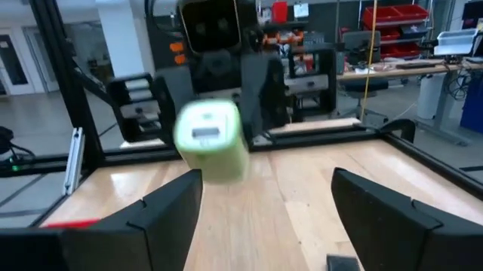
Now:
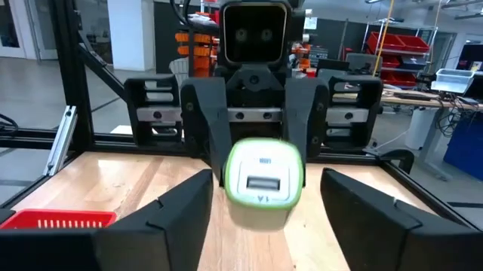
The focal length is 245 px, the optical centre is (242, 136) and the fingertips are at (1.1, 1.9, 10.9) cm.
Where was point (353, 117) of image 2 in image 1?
[315, 85]
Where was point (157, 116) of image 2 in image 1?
[138, 111]
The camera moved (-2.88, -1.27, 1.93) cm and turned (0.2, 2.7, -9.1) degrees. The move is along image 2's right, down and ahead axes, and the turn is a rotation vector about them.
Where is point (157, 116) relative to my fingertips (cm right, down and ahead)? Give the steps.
Same point in image 1: (138, 111)
Lens distortion: small
With the camera's turn undone = (138, 111) rotated by (-0.2, -2.7, 9.1) degrees = (130, 94)
Shift in x = 130 - 157 = -27 px
Pixels from centre = 130 - 242 = -112 px
Depth = (focal length * move right - pixels from centre * move ahead) / shift = (245 * (-2.88) - (-112) * 1.93) / (-27) = (-705.6 - (-216.16)) / (-27) = -489.44 / (-27) = 18.1 cm
Right of the camera = (x - centre x) * depth / focal length = (157 - 242) * 18.1 / 245 = -6.3 cm
Down from the camera = (y - centre y) * depth / focal length = (116 - 136) * 18.1 / 245 = -1.5 cm
Offset = (right, down, depth) - fingertips = (-6.3, -1.5, 18.1) - (1.1, 1.9, 10.9) = (-7.4, -3.4, 7.2) cm
Is that point where the fingertips would close? no
